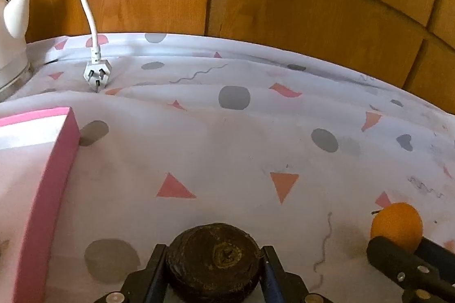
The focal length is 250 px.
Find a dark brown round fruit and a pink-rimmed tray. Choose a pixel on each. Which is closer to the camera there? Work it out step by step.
Dark brown round fruit: at (212, 262), depth ≈ 10.0 cm
Pink-rimmed tray: at (10, 174), depth ≈ 14.8 cm
Compare the depths: 10.0 < 14.8
Answer: dark brown round fruit
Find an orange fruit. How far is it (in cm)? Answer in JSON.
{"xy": [399, 223], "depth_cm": 12.0}
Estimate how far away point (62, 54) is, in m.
0.293
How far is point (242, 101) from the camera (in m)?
0.229
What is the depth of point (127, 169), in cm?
16.5
